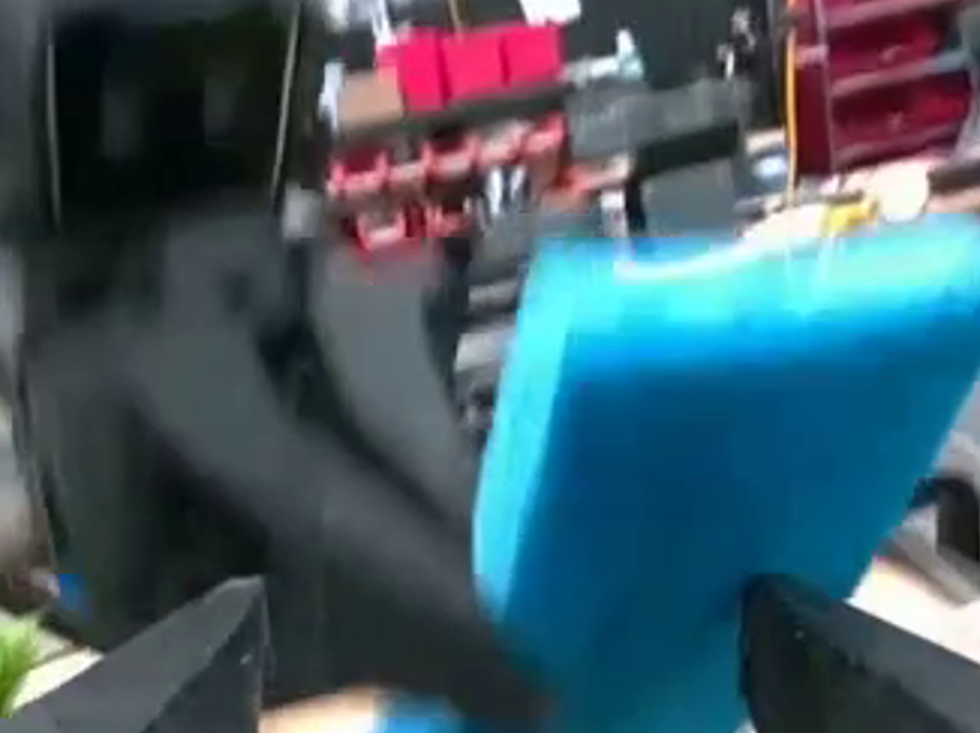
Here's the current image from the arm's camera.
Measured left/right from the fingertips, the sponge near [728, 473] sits 22 mm to the right.
